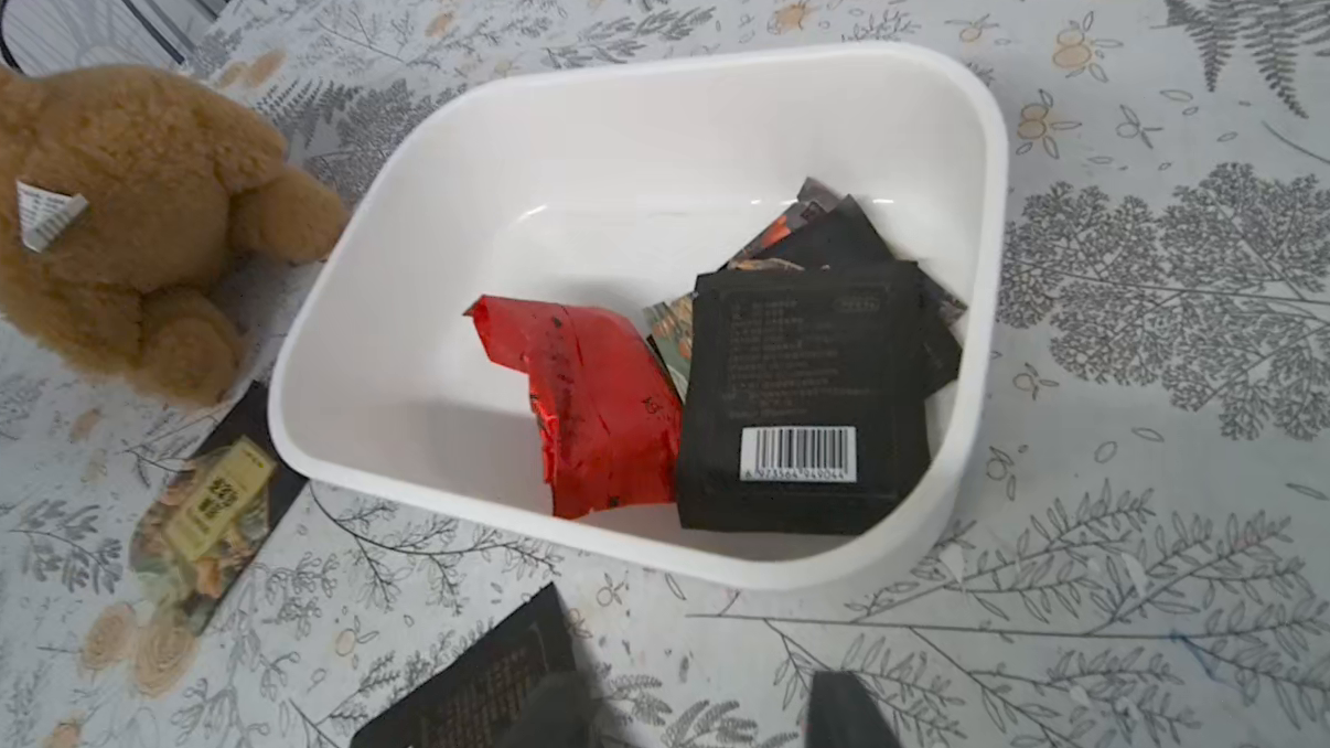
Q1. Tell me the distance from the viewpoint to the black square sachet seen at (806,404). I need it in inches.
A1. 9.3

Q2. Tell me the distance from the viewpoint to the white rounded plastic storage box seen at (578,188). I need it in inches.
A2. 13.3

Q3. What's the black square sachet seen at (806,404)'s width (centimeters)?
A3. 7.5

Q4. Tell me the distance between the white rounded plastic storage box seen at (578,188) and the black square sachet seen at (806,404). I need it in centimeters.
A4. 15.6

